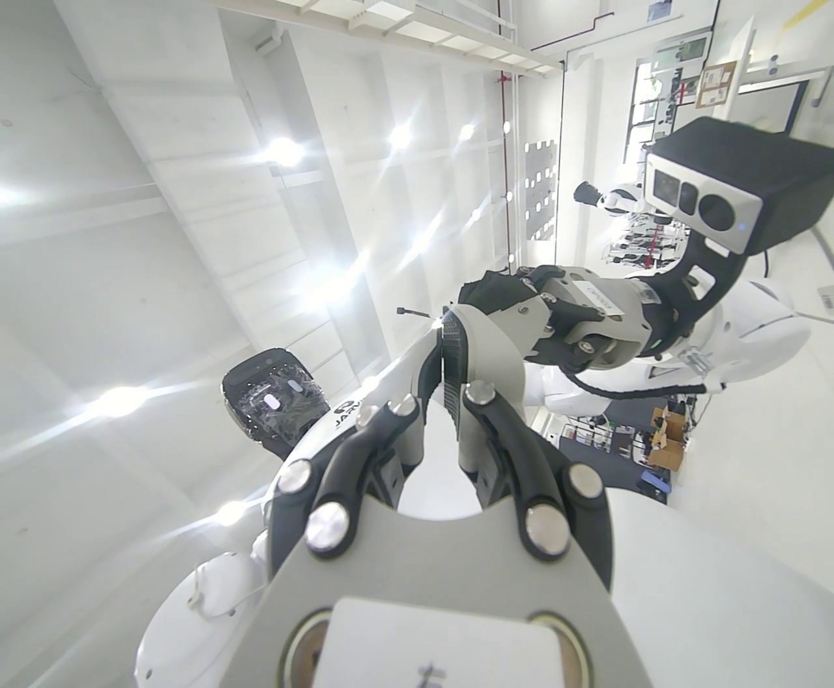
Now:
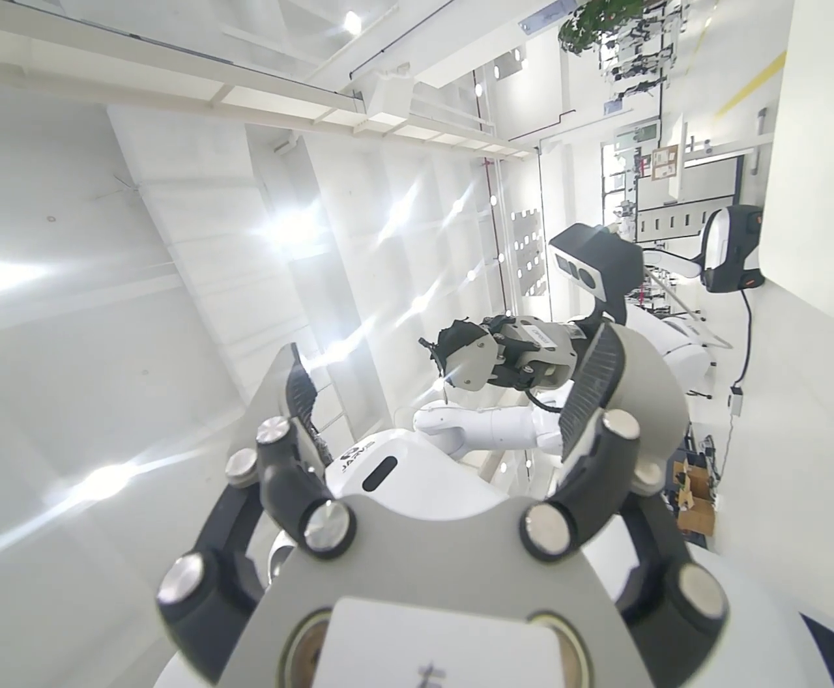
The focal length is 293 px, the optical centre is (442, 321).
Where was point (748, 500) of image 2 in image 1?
[721, 445]
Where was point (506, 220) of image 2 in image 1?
[519, 152]
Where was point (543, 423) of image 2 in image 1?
[553, 381]
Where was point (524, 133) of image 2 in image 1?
[550, 41]
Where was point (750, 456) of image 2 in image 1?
[731, 407]
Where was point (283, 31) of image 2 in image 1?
out of view
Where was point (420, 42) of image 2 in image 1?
out of view
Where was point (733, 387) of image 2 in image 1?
hidden
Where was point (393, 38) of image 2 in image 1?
out of view
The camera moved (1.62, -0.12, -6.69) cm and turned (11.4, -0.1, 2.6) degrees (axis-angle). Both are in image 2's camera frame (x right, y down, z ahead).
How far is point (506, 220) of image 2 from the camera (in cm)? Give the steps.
Same point in image 1: (519, 152)
Lens distortion: small
Corrected for the turn = (519, 152) rotated by (-11.4, 0.1, -2.6) degrees = (507, 220)
Parallax in x = 507 − 506 = 1 px, too small to triangulate
Depth by eye ≈ 765.9 cm
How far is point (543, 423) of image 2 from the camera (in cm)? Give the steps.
Same point in image 1: (553, 381)
Lens distortion: small
Corrected for the turn = (553, 381) rotated by (-11.4, 0.1, -2.6) degrees = (565, 440)
Parallax in x = 565 − 543 = 22 px
Pixels from centre = 565 − 442 = 123 px
Depth = (focal length × move right − pixels from centre × move ahead) ÷ parallax = (293 × 1.62 − 123 × (-6.69)) ÷ 22 = (474.66 − (-822.87)) ÷ 22 = 1297.53 ÷ 22 = 59.0 cm
